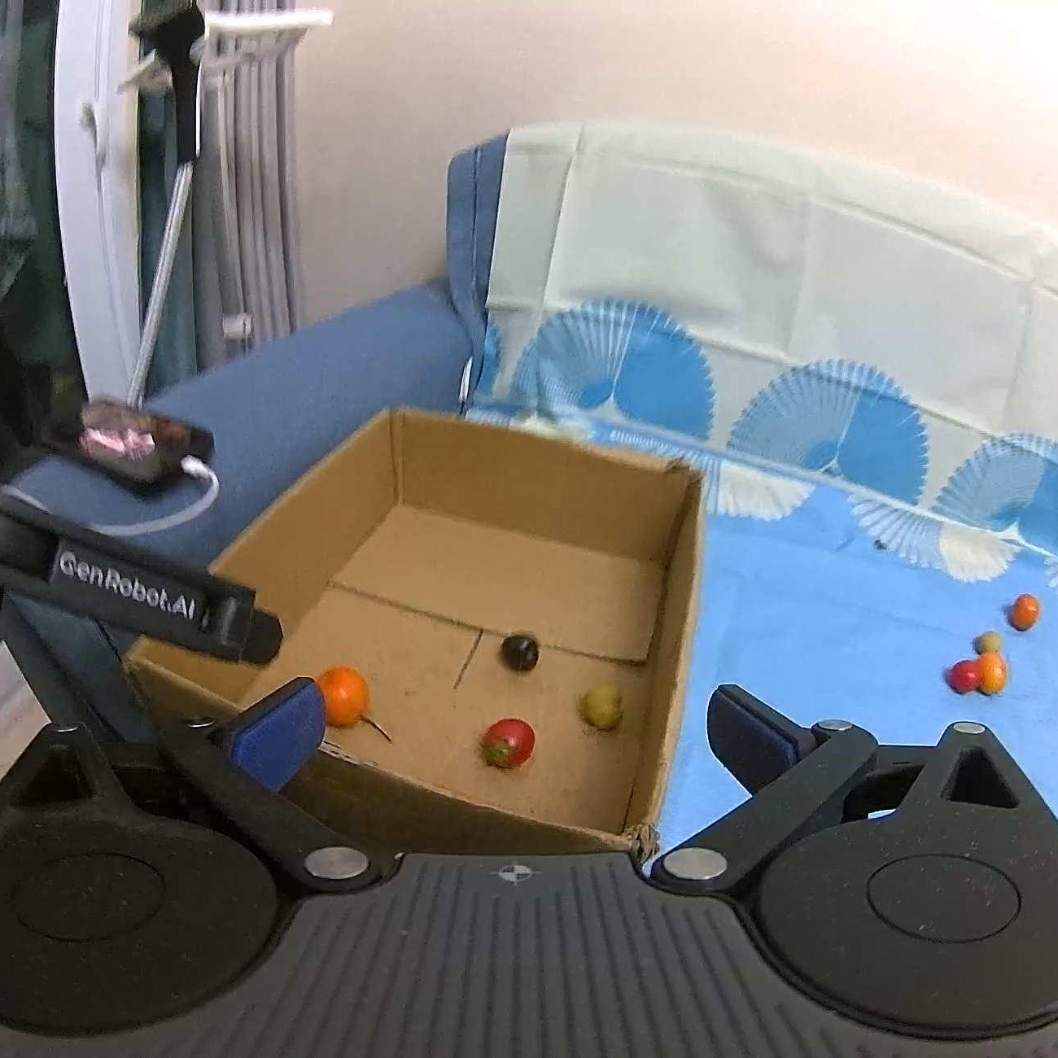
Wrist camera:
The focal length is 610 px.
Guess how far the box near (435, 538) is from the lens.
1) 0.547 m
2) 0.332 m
1) 0.547 m
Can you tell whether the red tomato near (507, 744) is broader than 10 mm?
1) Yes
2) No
1) Yes
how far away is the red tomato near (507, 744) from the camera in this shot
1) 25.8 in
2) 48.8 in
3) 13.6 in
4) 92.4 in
3) 13.6 in
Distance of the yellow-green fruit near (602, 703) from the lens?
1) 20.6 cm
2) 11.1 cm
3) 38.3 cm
3) 38.3 cm
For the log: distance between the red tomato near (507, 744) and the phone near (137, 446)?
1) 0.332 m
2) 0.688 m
1) 0.332 m
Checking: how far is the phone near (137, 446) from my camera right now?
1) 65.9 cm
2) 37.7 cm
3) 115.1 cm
2) 37.7 cm
